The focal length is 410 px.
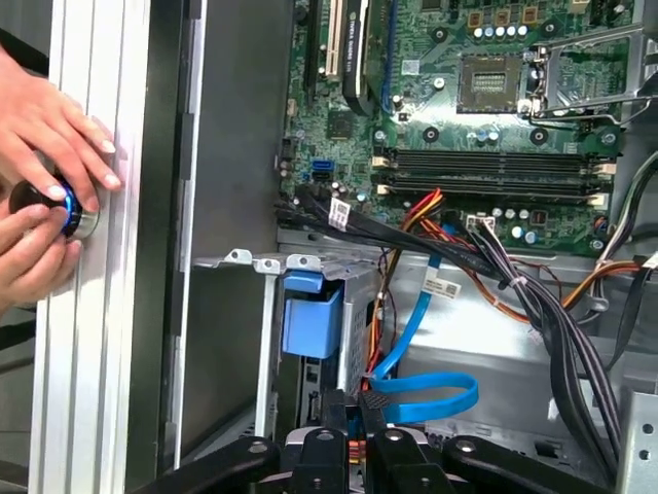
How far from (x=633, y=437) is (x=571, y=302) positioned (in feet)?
0.427

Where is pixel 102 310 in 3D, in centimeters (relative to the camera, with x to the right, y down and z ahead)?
(-23.6, 6.2, 42.6)

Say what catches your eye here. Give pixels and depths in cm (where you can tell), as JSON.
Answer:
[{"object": "knob", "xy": [72, 211], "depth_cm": 39.7}, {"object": "flat blue wire", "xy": [434, 411]}]

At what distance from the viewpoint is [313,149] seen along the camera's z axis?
0.333 metres

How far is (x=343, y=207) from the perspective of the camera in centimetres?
24.9

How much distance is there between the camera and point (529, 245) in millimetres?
289

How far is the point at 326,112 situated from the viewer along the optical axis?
1.087ft

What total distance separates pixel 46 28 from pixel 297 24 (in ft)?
5.555

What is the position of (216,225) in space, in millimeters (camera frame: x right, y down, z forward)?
(-64, -15, 236)

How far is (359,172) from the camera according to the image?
0.324 metres

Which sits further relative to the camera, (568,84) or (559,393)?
(568,84)

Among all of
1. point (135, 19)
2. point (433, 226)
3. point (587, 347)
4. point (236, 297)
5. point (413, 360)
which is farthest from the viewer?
point (135, 19)

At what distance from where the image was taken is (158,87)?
192 millimetres

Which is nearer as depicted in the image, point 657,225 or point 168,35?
point 168,35

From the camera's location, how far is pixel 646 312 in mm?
212

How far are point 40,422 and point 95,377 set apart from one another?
10.0 cm

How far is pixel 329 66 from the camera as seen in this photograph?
31.6cm

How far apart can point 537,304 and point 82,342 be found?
17.27 inches
